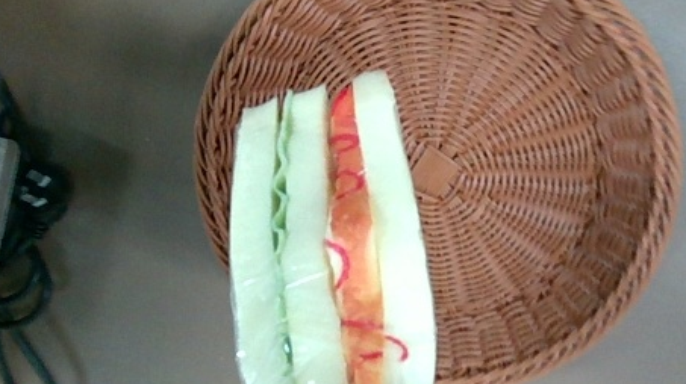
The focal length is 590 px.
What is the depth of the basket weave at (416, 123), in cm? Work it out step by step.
True size: about 28.1 cm
Endpoints: (241, 18), (653, 265)
Size in the image = sqrt((653 - 241)^2 + (265 - 18)^2) = 480 px
Depth = focal length * true size / size in the image = 590 * 28.1 / 480 = 34.5 cm
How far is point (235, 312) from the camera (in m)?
0.142
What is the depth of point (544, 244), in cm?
40.3
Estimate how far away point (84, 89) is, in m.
0.404
